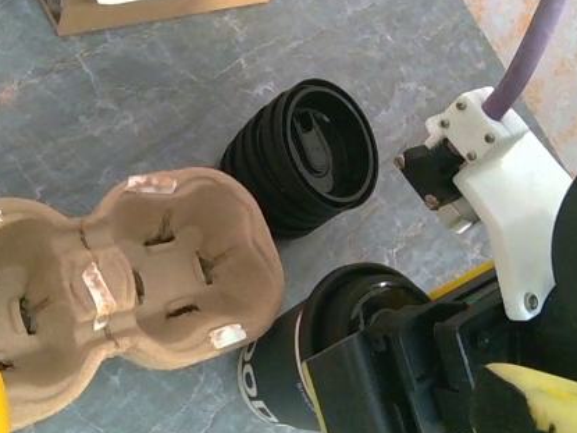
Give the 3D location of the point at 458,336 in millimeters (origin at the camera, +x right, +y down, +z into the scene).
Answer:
(53, 37, 179)

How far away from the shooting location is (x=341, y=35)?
0.544 metres

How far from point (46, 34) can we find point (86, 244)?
0.190 meters

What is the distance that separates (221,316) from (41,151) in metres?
0.165

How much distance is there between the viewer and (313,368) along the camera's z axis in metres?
0.224

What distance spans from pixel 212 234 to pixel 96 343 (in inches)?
4.19

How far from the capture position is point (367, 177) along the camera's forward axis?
1.244 ft

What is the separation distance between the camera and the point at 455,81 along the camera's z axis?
0.611m

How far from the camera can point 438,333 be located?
185mm

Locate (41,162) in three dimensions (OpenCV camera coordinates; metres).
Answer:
(-0.161, -0.035, 0.341)

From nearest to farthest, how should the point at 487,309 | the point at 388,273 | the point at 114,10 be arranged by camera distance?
the point at 487,309
the point at 388,273
the point at 114,10

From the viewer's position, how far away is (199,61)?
0.439 m

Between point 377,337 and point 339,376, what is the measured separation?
0.026 metres

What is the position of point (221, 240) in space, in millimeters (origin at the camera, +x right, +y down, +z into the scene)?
(-41, 14, 335)

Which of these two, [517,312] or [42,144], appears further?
[42,144]

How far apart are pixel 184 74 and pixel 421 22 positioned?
32.2cm

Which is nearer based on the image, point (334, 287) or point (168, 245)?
point (334, 287)

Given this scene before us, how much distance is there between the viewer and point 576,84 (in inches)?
26.67

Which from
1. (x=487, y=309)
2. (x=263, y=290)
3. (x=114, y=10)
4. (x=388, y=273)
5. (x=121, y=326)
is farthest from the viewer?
(x=114, y=10)

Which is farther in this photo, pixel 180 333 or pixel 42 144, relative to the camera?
pixel 42 144

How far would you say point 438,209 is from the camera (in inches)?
8.33

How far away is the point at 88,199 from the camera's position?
13.73 inches

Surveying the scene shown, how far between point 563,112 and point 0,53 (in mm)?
633
